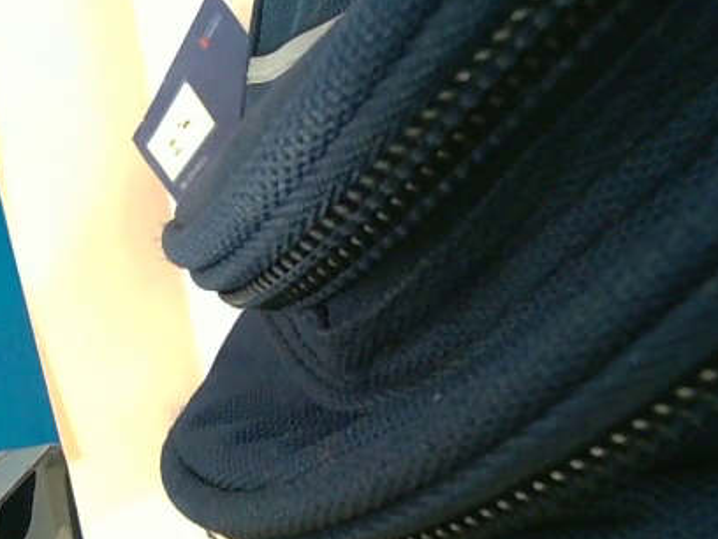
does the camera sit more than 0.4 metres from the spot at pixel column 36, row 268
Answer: Yep
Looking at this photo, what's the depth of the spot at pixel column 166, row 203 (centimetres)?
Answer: About 67.8 centimetres from the camera.
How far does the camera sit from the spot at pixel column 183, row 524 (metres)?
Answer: Its depth is about 0.720 metres.
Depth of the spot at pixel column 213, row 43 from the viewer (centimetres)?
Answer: 37.5 centimetres, roughly.
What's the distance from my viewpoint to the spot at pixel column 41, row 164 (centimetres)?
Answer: 61.4 centimetres, roughly.
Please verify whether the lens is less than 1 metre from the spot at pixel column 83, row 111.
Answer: Yep
